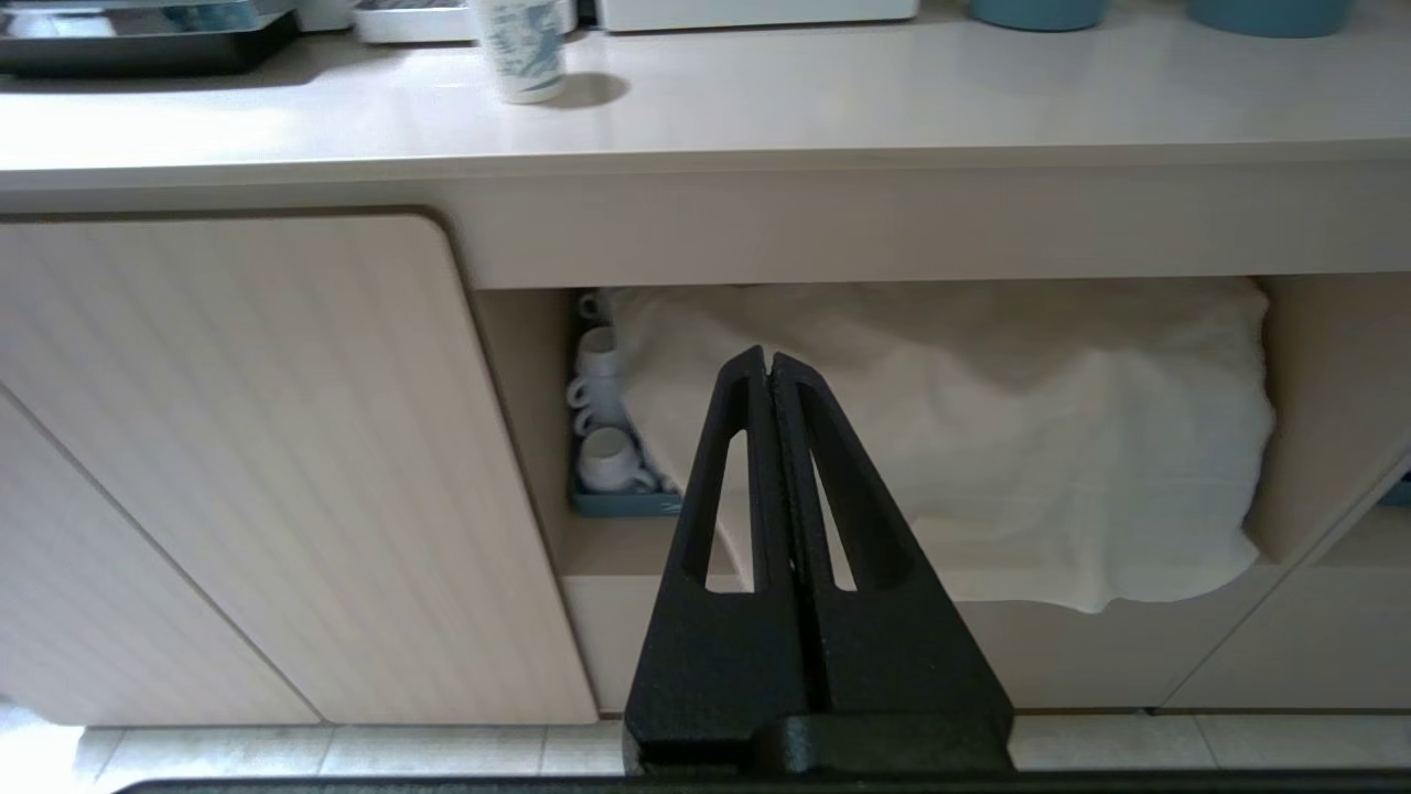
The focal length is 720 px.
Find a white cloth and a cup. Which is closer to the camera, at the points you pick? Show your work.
White cloth: pixel (1055, 404), depth ≈ 74.8 cm
Cup: pixel (610, 461), depth ≈ 83.1 cm
Depths: 74.8 < 83.1
Closer: white cloth
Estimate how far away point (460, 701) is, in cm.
99.0
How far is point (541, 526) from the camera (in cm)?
74.0
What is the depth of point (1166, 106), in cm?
50.1
